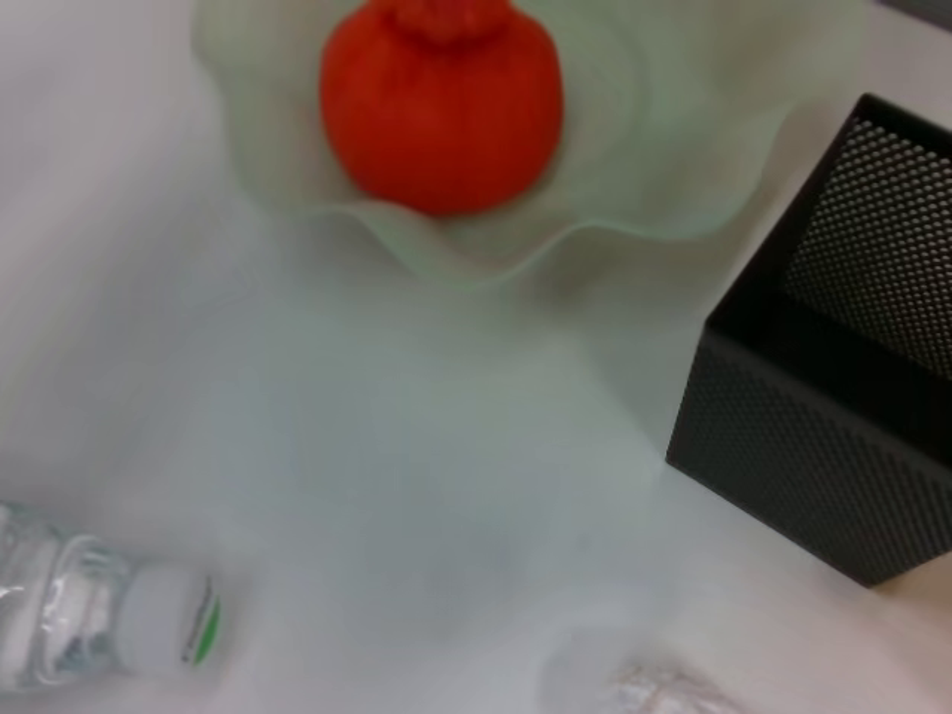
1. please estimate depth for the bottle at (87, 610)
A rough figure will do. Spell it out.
Twenty-six centimetres
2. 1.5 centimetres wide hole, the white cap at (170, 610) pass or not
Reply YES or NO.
NO
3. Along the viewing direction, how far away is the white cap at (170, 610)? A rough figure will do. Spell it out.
Twenty-five centimetres
